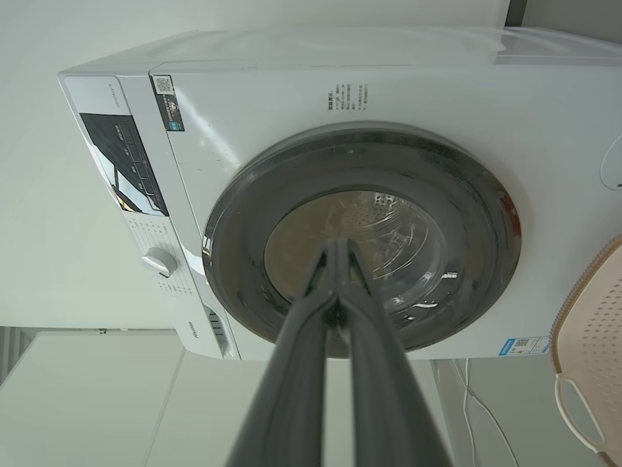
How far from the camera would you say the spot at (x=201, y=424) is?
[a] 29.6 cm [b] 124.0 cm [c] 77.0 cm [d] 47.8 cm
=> b
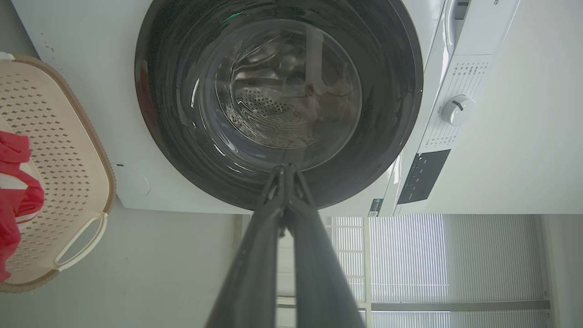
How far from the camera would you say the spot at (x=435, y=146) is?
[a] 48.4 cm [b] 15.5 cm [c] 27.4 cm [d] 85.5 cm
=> a
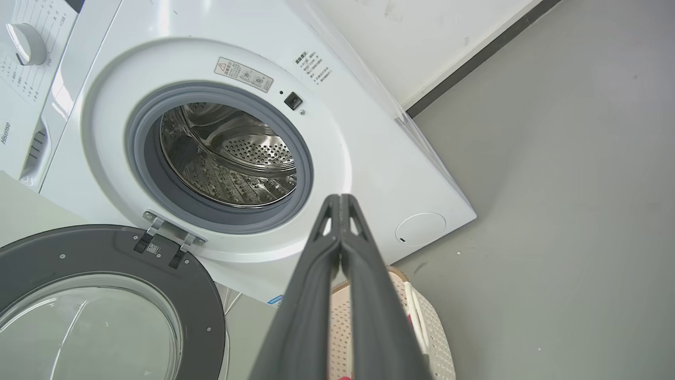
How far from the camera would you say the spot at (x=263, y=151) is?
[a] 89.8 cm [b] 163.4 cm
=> a
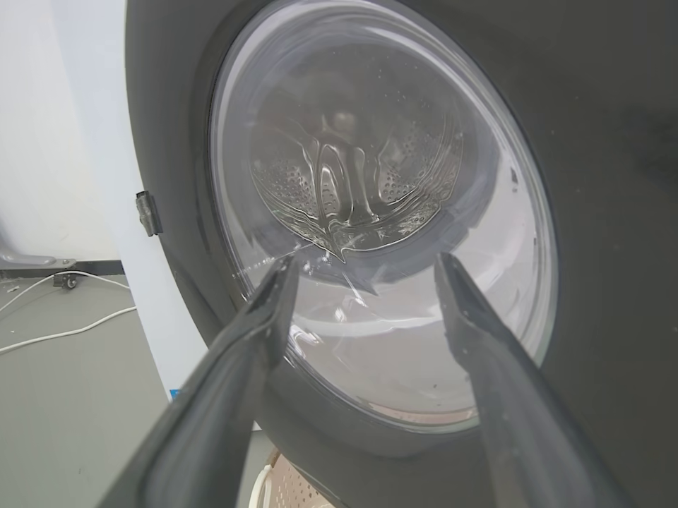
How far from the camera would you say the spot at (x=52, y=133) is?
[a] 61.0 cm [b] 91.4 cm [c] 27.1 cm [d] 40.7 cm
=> b
